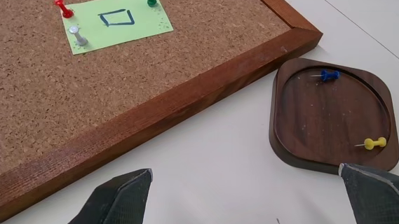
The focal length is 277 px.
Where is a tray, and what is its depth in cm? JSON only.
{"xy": [332, 114], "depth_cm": 19.6}
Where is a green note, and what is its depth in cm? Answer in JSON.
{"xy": [117, 22], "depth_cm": 21.0}
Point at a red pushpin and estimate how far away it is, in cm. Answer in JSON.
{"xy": [63, 8], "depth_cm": 20.1}
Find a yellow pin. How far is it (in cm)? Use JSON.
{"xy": [373, 144], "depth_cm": 18.2}
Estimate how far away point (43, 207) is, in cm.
15.1
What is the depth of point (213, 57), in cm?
20.6
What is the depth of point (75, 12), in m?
0.21
